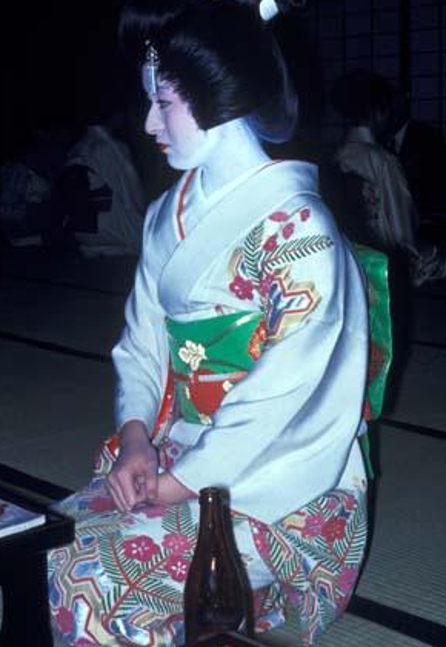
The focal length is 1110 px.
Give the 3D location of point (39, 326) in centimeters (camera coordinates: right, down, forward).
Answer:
(-92, 2, 554)

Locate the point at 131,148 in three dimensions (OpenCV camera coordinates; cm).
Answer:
(-76, -146, 924)

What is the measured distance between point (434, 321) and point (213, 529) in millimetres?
4087

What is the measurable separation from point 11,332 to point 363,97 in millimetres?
2431

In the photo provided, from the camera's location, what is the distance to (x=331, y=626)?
228cm

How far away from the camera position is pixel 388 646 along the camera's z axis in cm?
220

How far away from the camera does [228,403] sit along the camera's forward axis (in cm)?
197

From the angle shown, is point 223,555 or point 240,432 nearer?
point 223,555

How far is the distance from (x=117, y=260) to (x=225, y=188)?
5.90 m

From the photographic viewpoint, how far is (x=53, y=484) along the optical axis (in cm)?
313

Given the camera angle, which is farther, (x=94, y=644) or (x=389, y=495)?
(x=389, y=495)

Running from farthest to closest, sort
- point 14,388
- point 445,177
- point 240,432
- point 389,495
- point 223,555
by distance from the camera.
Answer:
point 445,177 > point 14,388 > point 389,495 > point 240,432 > point 223,555

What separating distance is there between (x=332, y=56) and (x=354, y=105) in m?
2.24

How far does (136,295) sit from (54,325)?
3321mm

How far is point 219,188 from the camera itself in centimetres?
213

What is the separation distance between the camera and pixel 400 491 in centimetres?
311

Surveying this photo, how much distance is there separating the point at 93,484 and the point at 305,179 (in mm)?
755

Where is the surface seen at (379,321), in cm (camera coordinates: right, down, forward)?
(30, 0, 217)

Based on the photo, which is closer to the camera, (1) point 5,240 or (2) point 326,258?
(2) point 326,258

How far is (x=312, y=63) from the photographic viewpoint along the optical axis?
2.21m

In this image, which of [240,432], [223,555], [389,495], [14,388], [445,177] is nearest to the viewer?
[223,555]

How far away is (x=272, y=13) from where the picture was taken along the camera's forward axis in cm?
196

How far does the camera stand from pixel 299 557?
6.83 feet
